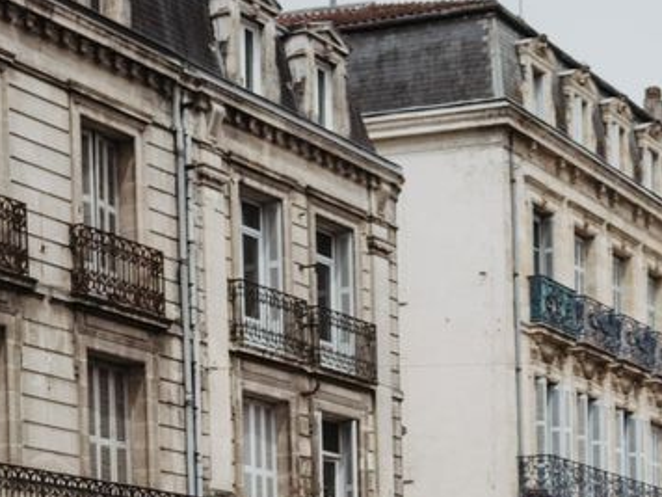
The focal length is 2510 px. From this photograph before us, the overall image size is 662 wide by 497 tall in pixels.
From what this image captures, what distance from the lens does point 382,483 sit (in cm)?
3532

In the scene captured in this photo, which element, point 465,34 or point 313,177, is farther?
point 465,34

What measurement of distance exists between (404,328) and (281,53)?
8758 mm

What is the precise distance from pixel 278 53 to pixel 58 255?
7.10 m

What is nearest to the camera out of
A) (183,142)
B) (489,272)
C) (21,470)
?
(21,470)

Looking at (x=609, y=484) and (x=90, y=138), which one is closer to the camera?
(x=90, y=138)

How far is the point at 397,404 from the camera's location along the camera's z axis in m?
36.0

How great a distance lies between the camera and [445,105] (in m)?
41.4

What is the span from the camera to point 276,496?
32703mm

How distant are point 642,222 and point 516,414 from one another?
8226 mm

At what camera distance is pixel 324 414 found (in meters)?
34.0

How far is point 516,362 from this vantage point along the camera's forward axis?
1621 inches

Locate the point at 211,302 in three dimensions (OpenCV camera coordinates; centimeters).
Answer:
(-147, 66, 3075)

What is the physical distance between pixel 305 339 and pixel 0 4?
8.23 m

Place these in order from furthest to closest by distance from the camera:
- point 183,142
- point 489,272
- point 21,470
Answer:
point 489,272
point 183,142
point 21,470

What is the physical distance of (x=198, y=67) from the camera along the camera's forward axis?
30.7 meters

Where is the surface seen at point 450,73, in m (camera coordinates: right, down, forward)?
(2.00, -2.92, 41.86)

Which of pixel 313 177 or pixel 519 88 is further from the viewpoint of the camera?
pixel 519 88

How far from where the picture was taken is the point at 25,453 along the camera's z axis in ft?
86.8

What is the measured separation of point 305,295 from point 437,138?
28.6ft

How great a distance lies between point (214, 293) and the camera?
30.9 metres

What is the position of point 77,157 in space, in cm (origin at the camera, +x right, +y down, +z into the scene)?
(-285, -102, 2823)

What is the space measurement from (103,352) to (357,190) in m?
7.69
